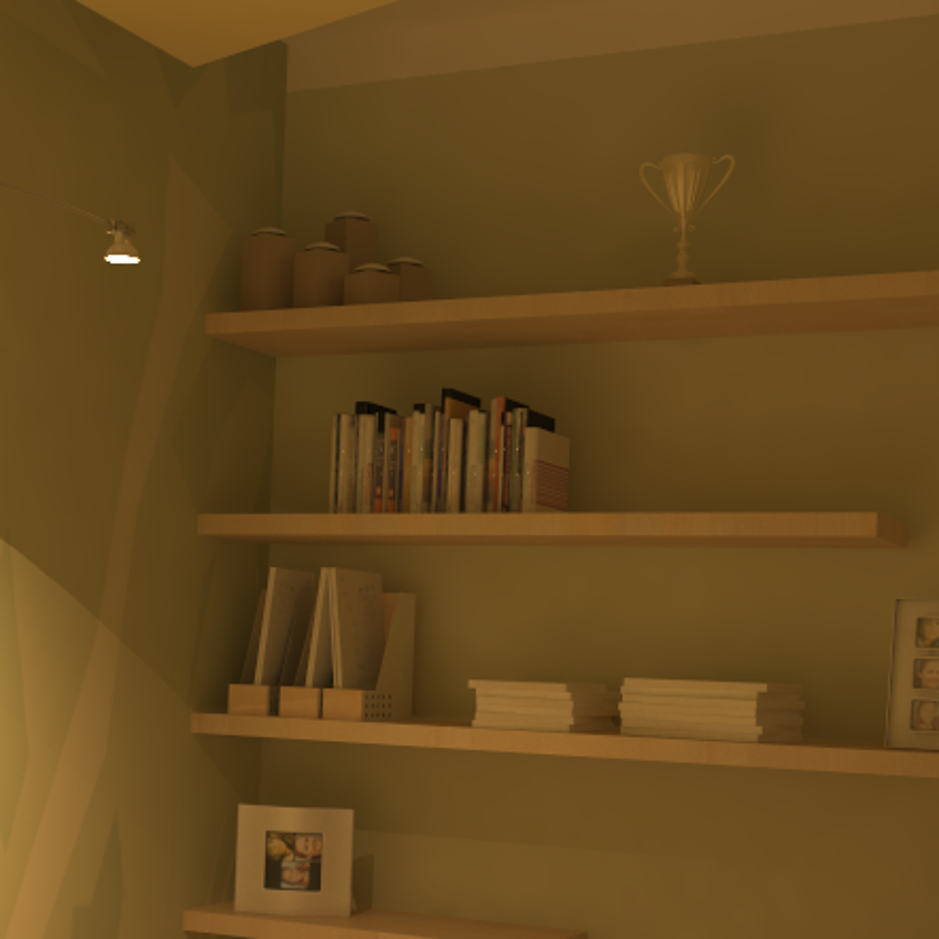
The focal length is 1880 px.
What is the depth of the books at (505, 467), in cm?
362.4
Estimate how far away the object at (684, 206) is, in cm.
348.6
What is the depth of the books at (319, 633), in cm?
380.4
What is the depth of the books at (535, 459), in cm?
361.2
